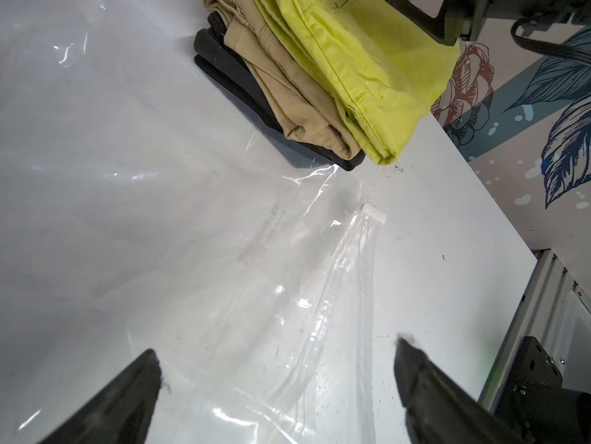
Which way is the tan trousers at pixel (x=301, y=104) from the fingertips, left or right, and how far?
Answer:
It comes to 1.0 in to the right.
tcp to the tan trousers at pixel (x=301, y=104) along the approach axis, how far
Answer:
Something like 10.0 in.
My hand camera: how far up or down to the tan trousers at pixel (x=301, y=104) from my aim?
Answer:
Approximately 2.6 in up.
